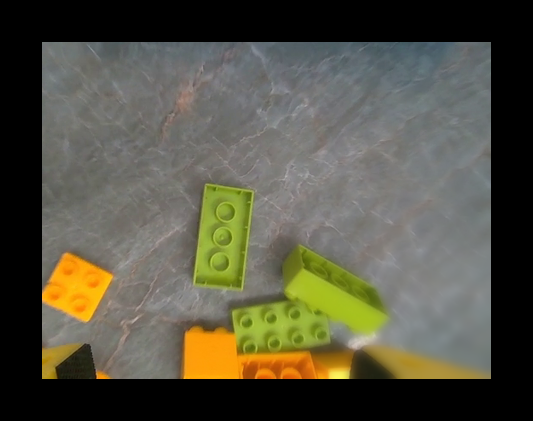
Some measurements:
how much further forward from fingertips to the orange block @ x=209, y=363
~0.072 m.
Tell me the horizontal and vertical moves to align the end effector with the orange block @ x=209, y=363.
0.008 m to the left, then 0.077 m down.
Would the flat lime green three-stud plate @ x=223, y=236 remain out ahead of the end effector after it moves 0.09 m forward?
Yes.
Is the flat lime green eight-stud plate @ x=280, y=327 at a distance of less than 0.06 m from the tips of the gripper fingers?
No.
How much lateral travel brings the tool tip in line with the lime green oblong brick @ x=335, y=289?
0.066 m to the right.
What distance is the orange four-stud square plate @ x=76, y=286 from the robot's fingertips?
~0.136 m.
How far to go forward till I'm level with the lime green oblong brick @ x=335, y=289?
~0.094 m.
